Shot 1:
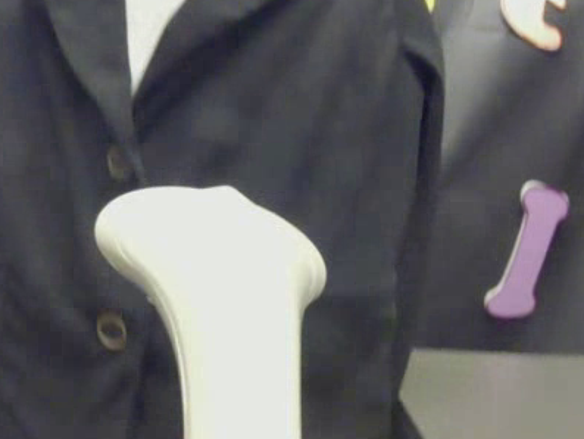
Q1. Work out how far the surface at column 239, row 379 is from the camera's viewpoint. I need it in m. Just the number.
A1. 0.118

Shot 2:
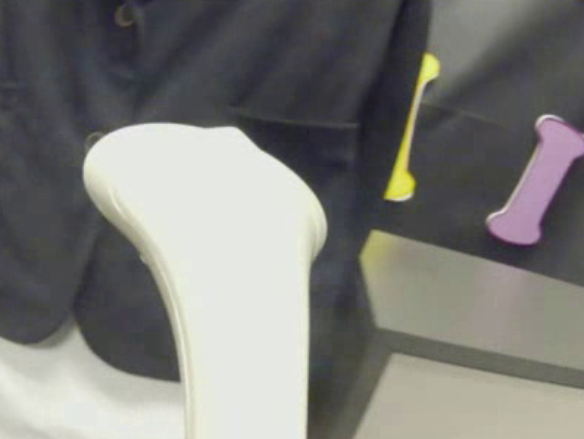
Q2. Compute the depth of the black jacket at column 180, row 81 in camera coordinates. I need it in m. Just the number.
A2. 0.341

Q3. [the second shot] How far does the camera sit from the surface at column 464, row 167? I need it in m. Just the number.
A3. 0.841

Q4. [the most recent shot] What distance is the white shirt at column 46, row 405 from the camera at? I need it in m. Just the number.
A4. 0.353

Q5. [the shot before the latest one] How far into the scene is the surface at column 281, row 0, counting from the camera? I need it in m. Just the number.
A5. 0.328

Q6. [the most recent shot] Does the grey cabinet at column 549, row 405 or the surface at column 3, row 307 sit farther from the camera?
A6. surface at column 3, row 307

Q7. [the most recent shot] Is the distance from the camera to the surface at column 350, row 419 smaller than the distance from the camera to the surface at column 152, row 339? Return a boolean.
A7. true

